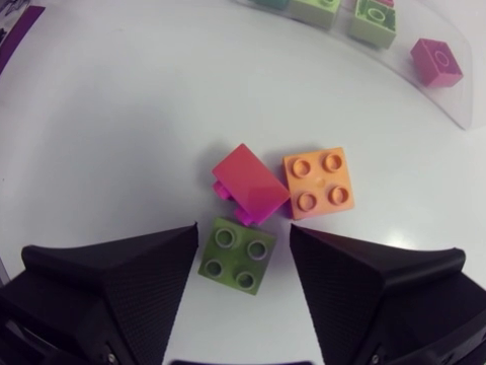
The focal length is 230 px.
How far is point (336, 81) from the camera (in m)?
0.14
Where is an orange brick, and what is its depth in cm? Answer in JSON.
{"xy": [318, 177], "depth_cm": 10.7}
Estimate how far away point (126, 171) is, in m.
0.14
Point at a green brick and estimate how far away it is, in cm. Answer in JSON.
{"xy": [239, 248], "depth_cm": 11.1}
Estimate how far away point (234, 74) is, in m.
0.14
